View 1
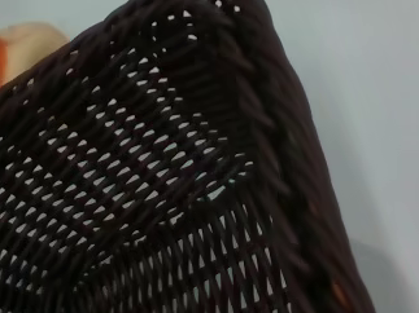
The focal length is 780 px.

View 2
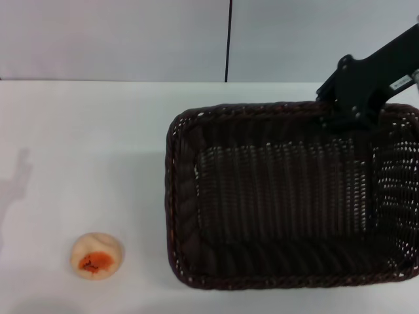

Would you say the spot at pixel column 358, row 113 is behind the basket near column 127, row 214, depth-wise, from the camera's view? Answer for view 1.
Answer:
Yes
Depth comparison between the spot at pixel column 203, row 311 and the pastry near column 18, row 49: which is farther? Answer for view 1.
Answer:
The pastry near column 18, row 49
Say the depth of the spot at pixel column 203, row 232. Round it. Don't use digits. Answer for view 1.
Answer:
Thirty-seven centimetres
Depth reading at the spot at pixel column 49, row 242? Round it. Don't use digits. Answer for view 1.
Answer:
Thirty-six centimetres
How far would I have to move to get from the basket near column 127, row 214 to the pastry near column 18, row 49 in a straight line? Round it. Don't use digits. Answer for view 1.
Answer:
Twelve centimetres
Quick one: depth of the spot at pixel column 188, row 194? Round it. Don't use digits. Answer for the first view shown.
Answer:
Thirty-seven centimetres
